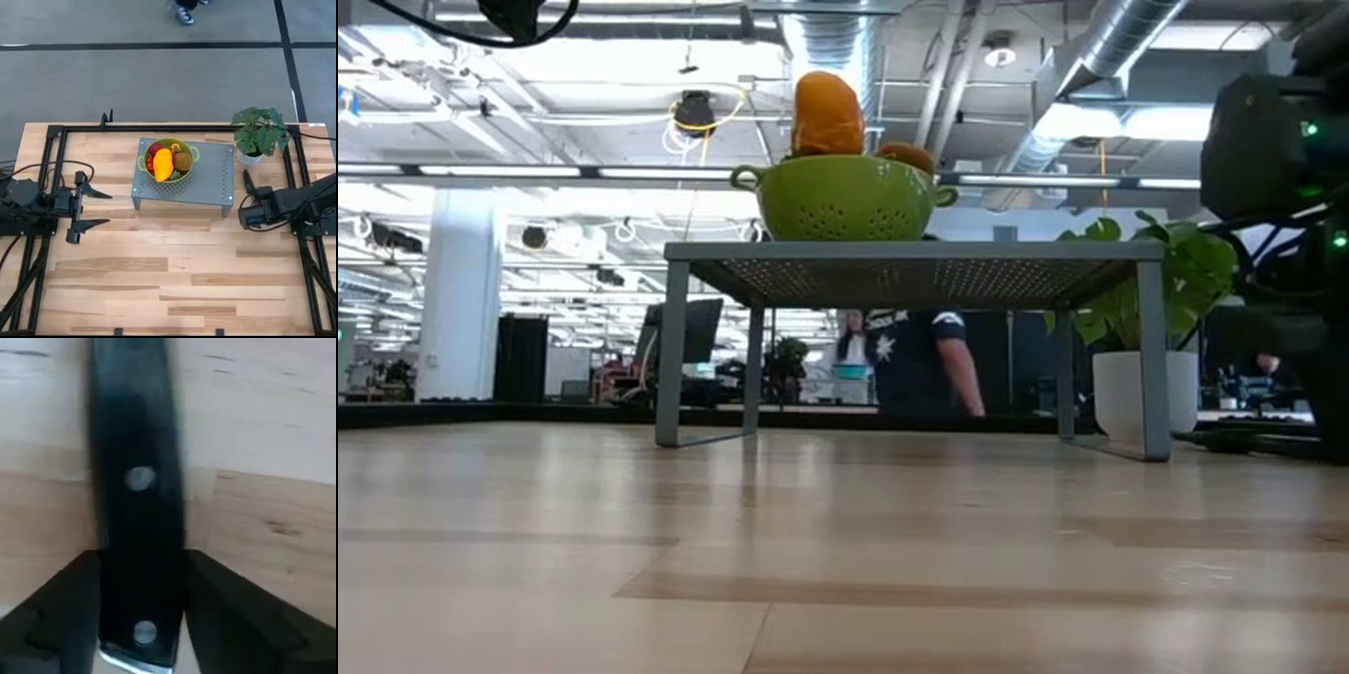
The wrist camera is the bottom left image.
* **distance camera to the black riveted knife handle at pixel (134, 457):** 0.09 meters
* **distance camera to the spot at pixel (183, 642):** 0.11 meters
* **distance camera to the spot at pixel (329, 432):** 0.11 meters
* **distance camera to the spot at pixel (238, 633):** 0.07 meters
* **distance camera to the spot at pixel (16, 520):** 0.10 meters
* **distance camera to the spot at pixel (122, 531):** 0.10 meters
